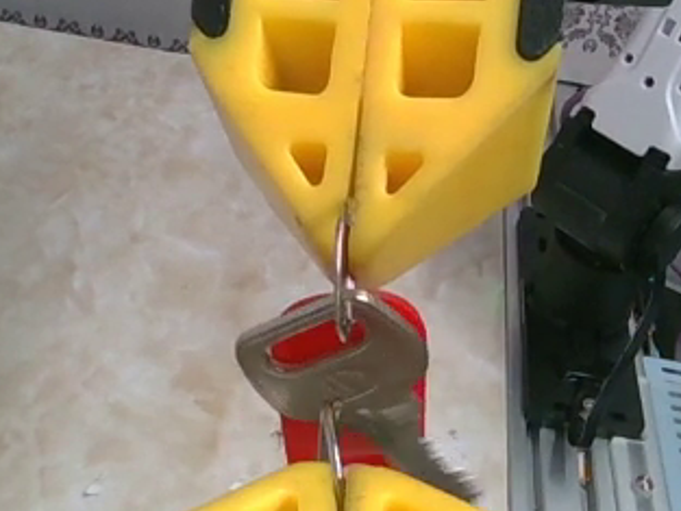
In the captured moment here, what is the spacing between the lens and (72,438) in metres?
0.466

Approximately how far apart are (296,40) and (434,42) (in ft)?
0.062

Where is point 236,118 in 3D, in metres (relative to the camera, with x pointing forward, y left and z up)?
(0.115, 0.014, 0.019)

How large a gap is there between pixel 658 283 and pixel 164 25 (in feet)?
1.781

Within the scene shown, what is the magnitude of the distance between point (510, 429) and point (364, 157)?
422 mm

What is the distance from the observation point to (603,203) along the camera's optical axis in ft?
1.567

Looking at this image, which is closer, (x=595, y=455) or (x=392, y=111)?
(x=392, y=111)

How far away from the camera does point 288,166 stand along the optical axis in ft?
0.371

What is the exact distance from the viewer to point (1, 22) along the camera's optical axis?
772 millimetres

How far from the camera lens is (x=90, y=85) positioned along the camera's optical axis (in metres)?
0.714

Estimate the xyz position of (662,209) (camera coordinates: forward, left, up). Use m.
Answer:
(0.478, -0.180, 0.026)

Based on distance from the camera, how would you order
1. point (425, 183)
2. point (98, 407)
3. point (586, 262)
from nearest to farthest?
point (425, 183) → point (98, 407) → point (586, 262)

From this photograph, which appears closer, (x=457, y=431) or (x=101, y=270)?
(x=457, y=431)

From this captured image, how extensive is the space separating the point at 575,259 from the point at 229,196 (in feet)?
0.832

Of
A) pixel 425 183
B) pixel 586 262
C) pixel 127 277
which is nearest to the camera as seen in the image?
pixel 425 183

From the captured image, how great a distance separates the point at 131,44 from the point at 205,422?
421 millimetres

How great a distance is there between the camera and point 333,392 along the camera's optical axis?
12.4 cm

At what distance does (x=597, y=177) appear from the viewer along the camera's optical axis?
0.479 metres

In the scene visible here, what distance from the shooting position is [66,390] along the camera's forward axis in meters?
0.486

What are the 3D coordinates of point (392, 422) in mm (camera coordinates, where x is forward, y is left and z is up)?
(127, -8, -24)

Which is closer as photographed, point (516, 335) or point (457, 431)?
point (457, 431)

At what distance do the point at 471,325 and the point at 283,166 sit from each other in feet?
1.523

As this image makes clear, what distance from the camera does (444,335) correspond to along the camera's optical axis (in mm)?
555
